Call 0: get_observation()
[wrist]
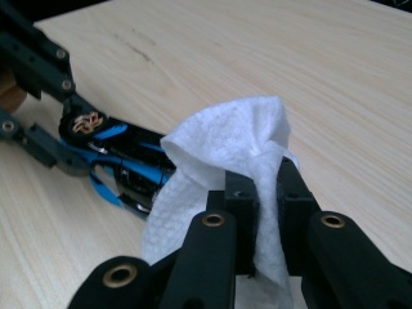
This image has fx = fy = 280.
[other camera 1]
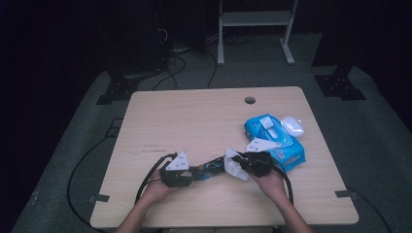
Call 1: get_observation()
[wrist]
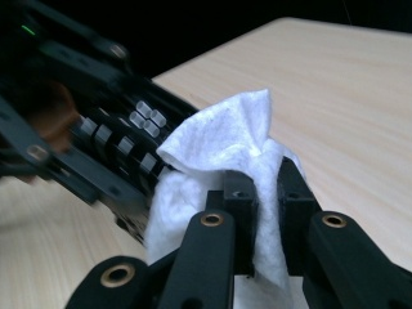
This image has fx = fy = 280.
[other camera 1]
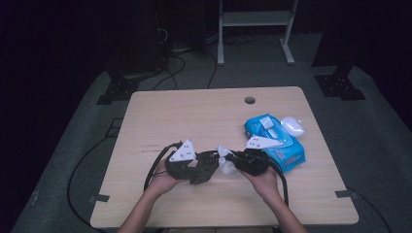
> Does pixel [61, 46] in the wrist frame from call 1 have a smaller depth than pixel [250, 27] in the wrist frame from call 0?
Yes
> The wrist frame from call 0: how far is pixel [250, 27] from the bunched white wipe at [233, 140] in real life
Approx. 12.6 inches
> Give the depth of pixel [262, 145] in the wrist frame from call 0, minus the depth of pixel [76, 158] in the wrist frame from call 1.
-1.0 inches
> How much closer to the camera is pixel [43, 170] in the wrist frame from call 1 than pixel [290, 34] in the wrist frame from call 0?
8.9 inches
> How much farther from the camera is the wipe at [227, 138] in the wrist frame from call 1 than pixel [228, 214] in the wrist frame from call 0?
0.9 inches
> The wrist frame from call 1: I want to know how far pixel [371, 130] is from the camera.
Approx. 10.7 inches
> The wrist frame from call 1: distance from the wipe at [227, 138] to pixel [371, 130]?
Approx. 9.4 inches
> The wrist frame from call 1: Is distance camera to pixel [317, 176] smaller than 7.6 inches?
No
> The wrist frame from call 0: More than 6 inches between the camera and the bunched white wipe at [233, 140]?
No
